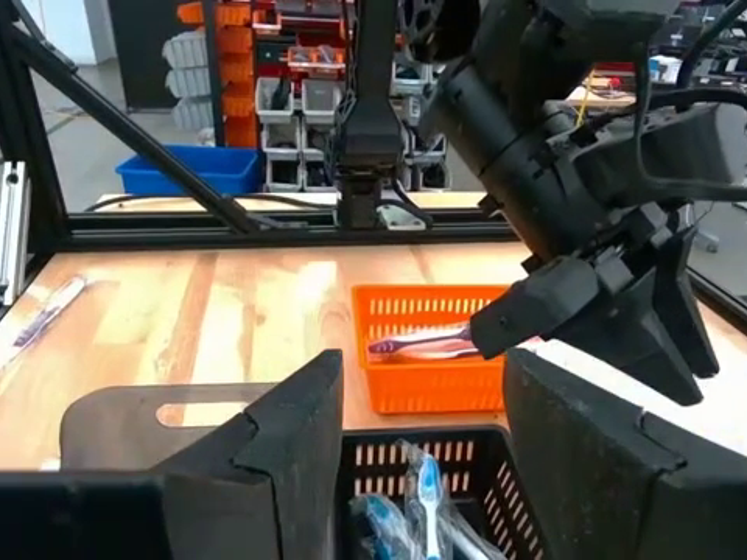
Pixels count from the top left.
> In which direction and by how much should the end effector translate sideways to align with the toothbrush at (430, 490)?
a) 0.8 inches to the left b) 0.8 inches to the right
b
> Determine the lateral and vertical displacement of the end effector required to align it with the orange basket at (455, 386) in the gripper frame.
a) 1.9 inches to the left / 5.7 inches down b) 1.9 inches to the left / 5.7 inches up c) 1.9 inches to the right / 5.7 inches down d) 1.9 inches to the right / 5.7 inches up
c
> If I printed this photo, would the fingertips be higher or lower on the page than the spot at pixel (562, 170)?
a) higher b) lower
b
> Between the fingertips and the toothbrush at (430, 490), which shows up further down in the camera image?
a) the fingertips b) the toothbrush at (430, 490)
b
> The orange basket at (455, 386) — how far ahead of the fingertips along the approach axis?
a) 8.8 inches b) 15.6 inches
a
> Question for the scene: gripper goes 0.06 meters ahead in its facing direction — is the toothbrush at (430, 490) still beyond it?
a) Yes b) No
a
